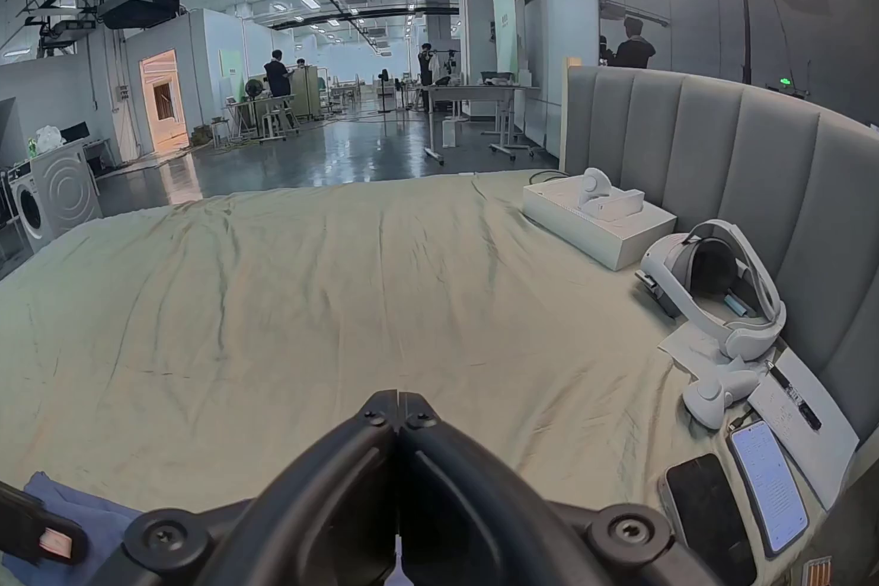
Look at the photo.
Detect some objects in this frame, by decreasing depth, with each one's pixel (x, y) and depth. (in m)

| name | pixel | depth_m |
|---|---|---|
| gray desk | [246, 128] | 5.835 |
| gray desk | [277, 109] | 5.522 |
| gray desk | [500, 95] | 3.147 |
| white VR controller | [598, 199] | 0.570 |
| white box | [618, 244] | 0.492 |

